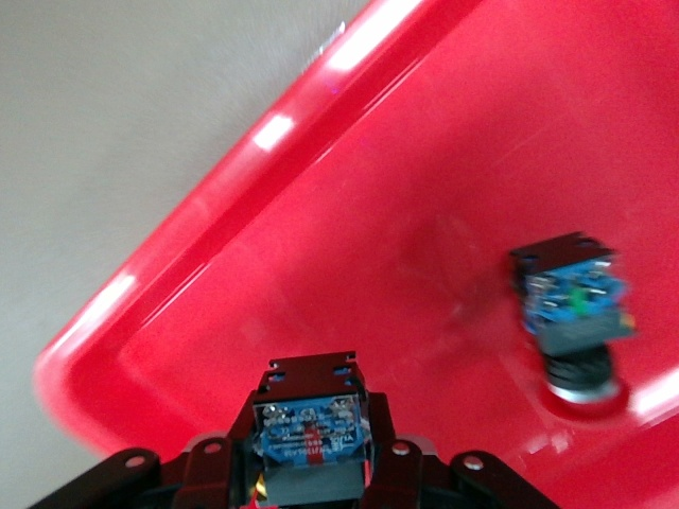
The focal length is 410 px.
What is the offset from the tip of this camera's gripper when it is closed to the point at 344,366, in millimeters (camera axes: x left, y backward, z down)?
(-11, 14, -23)

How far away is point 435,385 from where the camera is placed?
0.216 meters

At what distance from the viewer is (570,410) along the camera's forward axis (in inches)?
7.27

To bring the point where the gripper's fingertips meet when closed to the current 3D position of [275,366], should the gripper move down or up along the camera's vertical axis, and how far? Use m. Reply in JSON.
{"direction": "up", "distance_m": 0.022}

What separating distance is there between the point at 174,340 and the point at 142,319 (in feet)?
0.063

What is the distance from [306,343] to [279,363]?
0.055m

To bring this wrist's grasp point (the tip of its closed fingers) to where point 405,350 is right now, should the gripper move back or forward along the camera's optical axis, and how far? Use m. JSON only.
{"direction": "forward", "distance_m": 0.045}

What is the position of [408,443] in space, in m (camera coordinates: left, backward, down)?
(-0.019, -0.118, 0.053)

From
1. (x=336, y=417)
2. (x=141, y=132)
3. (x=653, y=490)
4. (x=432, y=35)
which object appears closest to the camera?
(x=336, y=417)

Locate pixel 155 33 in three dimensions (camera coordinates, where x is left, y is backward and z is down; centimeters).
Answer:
(7.4, -16.2, -9.0)

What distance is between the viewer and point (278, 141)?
162mm

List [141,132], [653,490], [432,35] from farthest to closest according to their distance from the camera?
[653,490], [141,132], [432,35]

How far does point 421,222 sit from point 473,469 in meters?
0.107

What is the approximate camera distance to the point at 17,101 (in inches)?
6.84

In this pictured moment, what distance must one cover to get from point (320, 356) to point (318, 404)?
0.026m

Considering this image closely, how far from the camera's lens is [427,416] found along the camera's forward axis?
0.733 ft

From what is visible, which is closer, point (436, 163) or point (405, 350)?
point (436, 163)

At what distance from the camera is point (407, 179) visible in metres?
0.178

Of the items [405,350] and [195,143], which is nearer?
[195,143]

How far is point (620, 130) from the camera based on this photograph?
6.53 inches

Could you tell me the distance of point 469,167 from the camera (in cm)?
17.5

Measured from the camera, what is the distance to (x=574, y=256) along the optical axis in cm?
16.6

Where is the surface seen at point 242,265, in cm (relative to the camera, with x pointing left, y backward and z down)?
(4.8, -19.6, 0.3)

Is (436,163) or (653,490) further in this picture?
(653,490)

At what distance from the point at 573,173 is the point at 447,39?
77 mm

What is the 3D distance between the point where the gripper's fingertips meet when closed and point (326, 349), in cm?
4.9

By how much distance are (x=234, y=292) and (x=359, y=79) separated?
11.2cm
